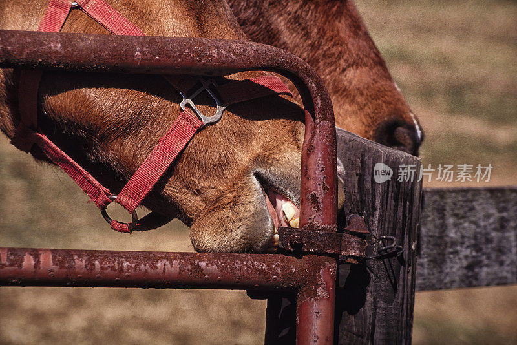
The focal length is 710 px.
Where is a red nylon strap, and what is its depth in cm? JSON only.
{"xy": [159, 159], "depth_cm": 80.9}
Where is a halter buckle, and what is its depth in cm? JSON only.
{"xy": [212, 95], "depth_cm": 80.3}
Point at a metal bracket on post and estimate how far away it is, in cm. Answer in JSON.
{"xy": [328, 240], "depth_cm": 77.9}
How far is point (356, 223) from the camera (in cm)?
81.8
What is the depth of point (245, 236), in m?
0.79
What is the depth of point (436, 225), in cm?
110.4
